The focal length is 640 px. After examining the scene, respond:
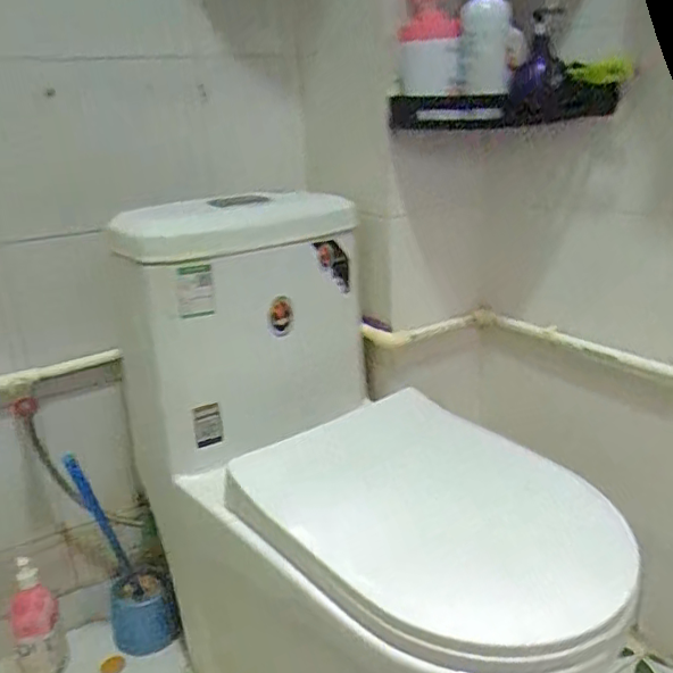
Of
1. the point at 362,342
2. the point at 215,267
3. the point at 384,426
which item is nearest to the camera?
the point at 215,267

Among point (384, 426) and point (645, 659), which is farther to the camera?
point (645, 659)

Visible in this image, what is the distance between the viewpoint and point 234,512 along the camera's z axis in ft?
2.59

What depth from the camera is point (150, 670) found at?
1072mm

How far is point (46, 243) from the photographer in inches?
34.94

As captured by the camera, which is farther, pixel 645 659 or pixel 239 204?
pixel 645 659

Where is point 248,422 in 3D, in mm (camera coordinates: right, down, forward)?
(-150, 146, 1082)

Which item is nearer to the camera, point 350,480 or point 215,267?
point 215,267

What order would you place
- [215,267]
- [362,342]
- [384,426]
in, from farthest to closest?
[362,342] → [384,426] → [215,267]

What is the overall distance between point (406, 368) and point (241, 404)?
0.28 meters

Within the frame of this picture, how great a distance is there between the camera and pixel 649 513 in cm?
104.3

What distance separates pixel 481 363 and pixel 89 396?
0.65 metres

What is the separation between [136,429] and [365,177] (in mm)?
721

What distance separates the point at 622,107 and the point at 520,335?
36.2 centimetres

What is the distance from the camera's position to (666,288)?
1007 mm

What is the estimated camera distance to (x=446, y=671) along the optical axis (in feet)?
1.91

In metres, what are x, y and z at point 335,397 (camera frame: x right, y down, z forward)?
(-0.001, 0.102, 1.068)

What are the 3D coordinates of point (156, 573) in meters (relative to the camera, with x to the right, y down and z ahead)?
(-0.315, 0.414, 1.112)

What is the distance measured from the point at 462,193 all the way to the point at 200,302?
403 mm

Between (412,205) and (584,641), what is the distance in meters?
0.60

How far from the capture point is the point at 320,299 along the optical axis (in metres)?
0.96

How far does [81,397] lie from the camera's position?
3.430 ft

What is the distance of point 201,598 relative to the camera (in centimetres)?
109.3
